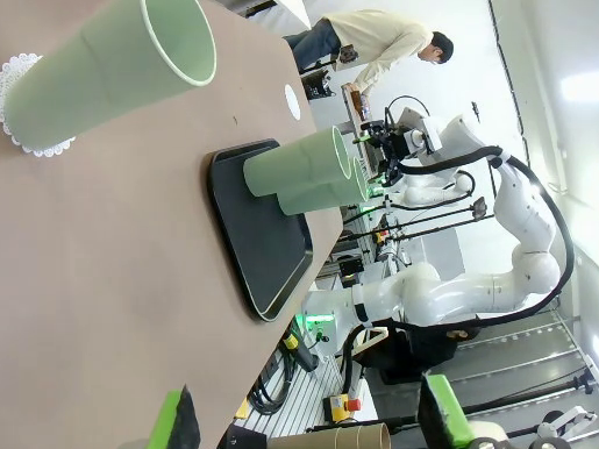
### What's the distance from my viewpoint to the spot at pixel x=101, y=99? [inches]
It's roughly 9.8 in from the lens.

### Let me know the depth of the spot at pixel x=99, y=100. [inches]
Maybe 9.8 in.

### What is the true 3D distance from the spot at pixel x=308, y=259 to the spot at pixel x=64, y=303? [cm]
My estimate is 58.8 cm.

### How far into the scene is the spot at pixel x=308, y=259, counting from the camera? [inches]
Depth: 33.3 in.

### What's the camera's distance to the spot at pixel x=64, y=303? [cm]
Somewhere near 29.4 cm.

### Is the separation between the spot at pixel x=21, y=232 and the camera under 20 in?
yes

